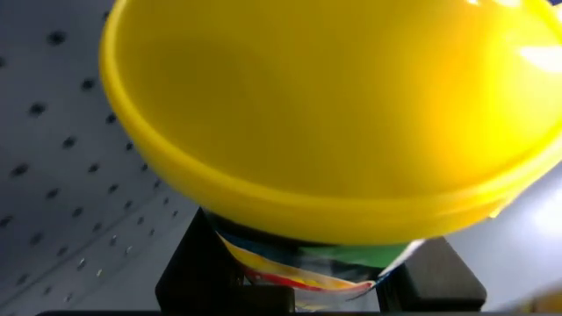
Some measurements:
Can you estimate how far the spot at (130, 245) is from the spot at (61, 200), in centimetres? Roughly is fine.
8cm
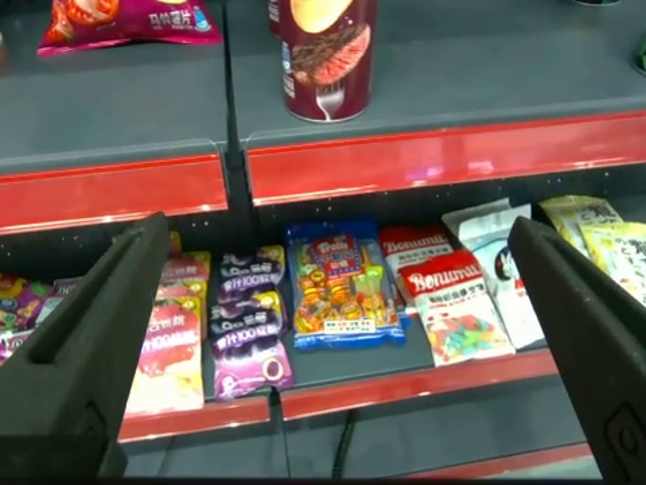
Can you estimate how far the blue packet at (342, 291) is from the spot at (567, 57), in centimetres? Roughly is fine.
42cm
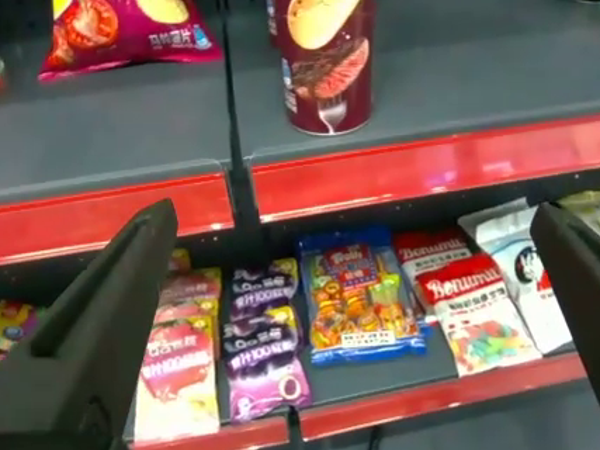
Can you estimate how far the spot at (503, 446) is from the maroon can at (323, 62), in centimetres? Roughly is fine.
93cm
